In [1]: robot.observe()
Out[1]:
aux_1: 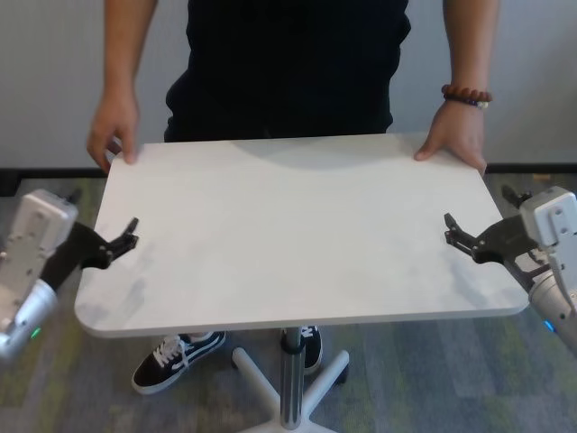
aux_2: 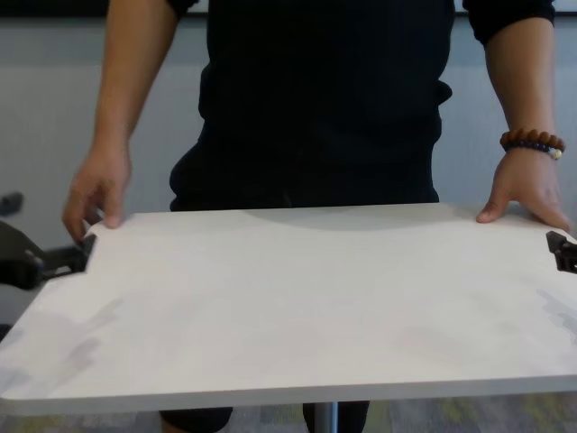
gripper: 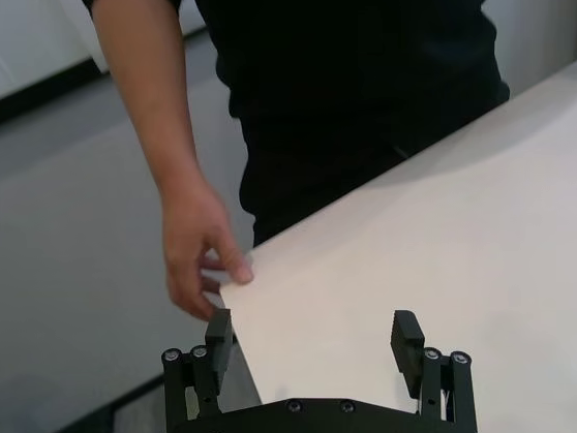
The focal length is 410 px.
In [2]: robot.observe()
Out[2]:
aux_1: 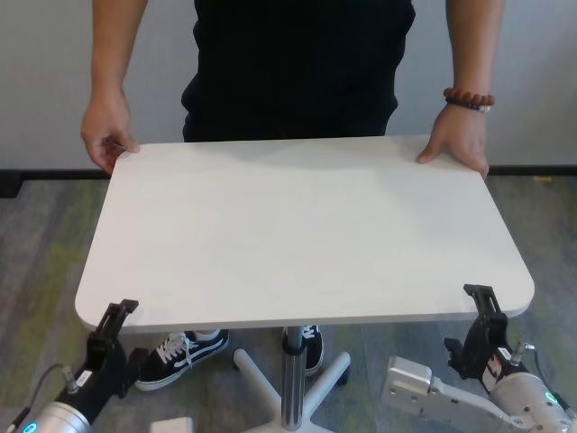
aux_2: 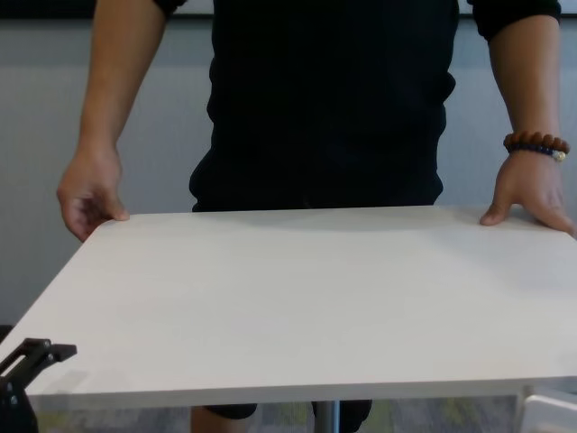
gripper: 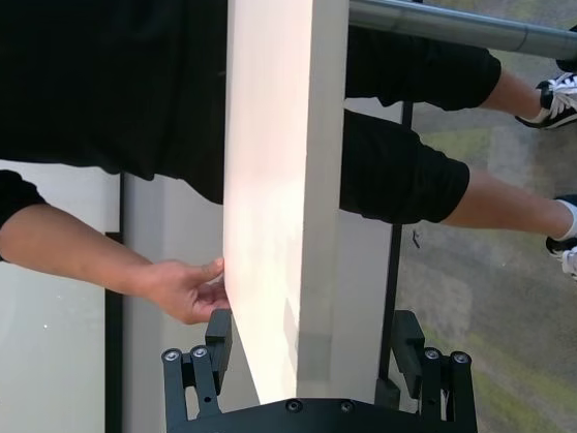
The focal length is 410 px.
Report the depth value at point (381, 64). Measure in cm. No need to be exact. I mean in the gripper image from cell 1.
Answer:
About 45 cm
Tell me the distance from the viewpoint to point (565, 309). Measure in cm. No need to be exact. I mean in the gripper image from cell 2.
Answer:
About 90 cm
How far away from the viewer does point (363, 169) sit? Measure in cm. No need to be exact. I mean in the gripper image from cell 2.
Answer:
About 64 cm
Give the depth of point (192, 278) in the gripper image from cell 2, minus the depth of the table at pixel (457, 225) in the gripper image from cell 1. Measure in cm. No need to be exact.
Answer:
16 cm
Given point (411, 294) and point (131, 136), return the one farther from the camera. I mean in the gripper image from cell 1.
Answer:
Point (131, 136)
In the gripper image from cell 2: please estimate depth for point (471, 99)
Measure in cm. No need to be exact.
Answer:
About 79 cm
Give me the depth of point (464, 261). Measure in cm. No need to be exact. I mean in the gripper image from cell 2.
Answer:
About 122 cm
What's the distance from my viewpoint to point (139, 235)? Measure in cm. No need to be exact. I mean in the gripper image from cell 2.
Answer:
About 130 cm
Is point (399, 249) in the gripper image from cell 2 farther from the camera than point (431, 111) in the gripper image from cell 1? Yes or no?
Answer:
Yes
